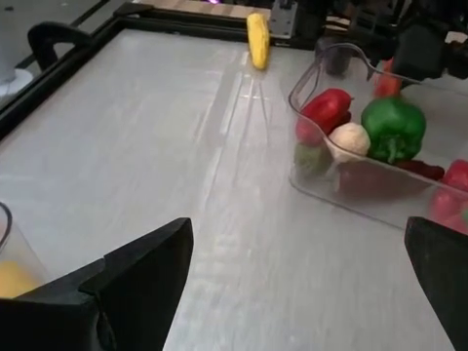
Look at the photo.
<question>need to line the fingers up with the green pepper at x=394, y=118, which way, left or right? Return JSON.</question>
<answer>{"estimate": "right"}</answer>
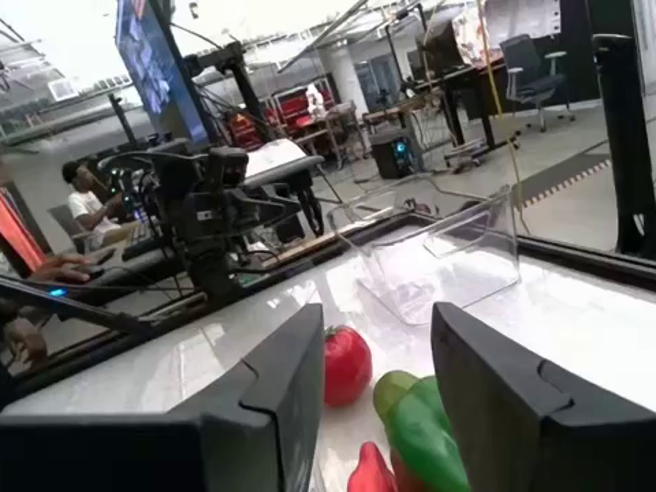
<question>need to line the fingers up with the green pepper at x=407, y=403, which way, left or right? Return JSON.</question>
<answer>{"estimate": "right"}</answer>
